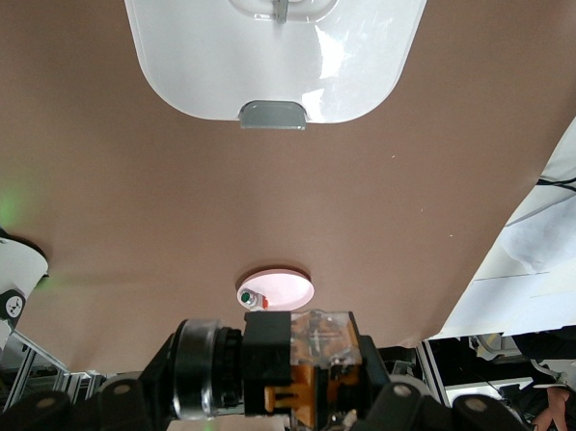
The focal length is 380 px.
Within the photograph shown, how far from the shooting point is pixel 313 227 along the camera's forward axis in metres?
0.747

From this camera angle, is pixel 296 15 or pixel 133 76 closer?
pixel 296 15

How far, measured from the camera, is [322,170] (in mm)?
633

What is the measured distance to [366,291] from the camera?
96.2cm

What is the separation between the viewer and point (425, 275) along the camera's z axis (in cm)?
92.8

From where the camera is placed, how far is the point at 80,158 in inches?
22.52

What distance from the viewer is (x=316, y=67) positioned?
33.4 centimetres

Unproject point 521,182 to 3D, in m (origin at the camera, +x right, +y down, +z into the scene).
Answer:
(0.444, -0.062, 0.699)

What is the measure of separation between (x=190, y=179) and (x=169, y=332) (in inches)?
23.22

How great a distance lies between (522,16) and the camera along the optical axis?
46.6 cm

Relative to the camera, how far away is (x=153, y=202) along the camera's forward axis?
2.155ft

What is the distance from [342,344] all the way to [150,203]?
1.951 feet

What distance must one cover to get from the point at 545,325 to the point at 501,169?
36.20 inches

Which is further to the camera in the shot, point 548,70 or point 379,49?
point 548,70

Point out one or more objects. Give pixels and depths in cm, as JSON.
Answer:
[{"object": "orange switch", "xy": [301, 357], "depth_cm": 11.9}]

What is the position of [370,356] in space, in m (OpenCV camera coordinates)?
(0.030, 0.051, 0.134)

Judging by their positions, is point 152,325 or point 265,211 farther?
point 152,325

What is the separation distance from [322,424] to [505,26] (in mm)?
541
